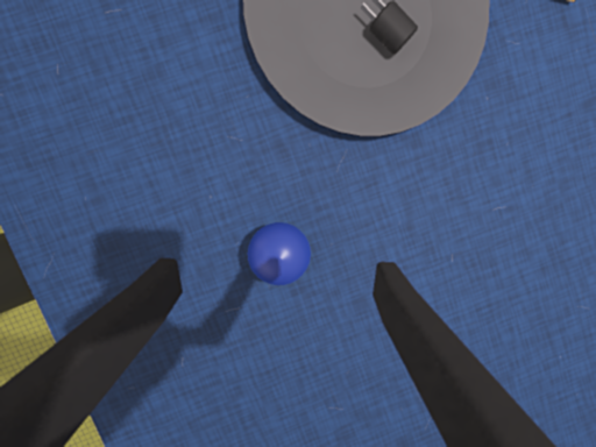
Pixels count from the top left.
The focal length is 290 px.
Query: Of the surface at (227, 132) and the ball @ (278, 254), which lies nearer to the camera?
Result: ball @ (278, 254)
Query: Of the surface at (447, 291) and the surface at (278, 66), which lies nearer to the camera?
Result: surface at (278, 66)
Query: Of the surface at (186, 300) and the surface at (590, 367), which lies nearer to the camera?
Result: surface at (186, 300)
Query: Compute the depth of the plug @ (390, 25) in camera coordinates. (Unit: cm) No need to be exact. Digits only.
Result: 26
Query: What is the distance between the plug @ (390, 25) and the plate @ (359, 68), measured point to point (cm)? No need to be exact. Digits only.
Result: 4
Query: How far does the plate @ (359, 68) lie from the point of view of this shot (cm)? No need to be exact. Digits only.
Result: 28
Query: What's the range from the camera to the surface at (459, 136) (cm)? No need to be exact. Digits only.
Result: 30
